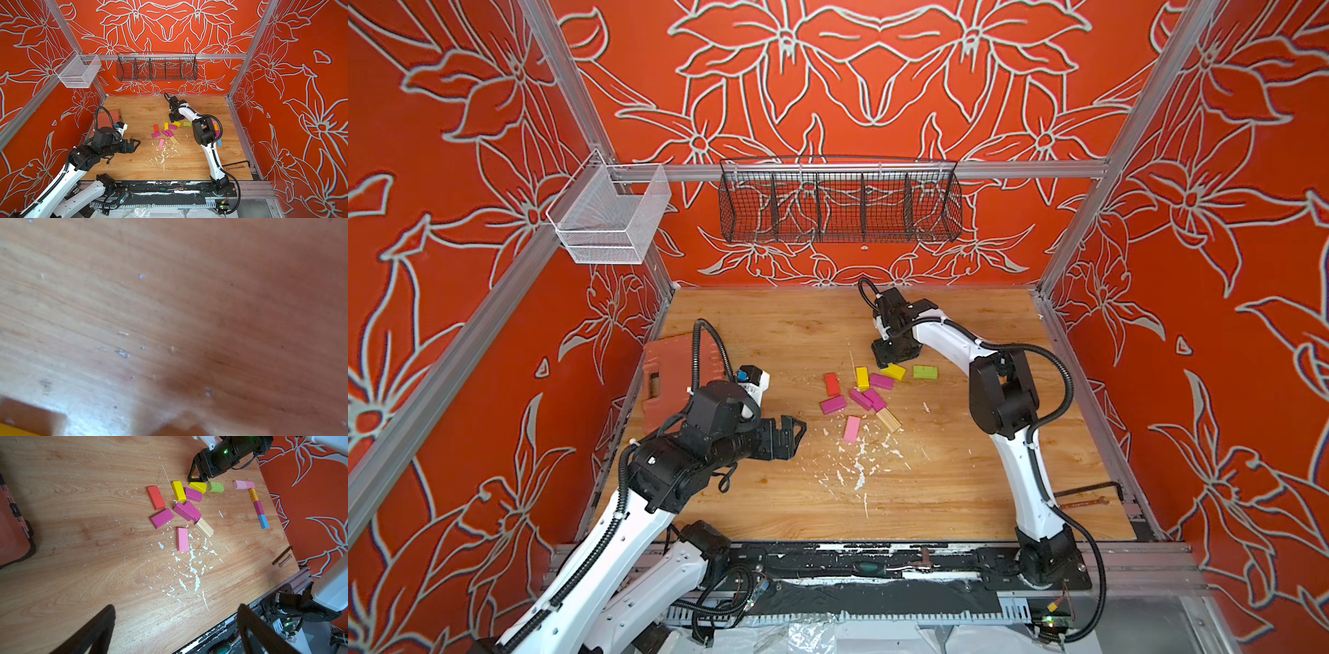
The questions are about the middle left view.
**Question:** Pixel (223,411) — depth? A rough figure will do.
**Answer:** ~4 in.

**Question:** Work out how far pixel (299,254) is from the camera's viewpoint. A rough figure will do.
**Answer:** ~4 in.

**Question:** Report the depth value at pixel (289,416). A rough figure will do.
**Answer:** ~4 in.

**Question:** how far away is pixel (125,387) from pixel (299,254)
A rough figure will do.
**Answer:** ~3 in.

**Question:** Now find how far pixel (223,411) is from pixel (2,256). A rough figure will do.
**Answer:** ~4 in.

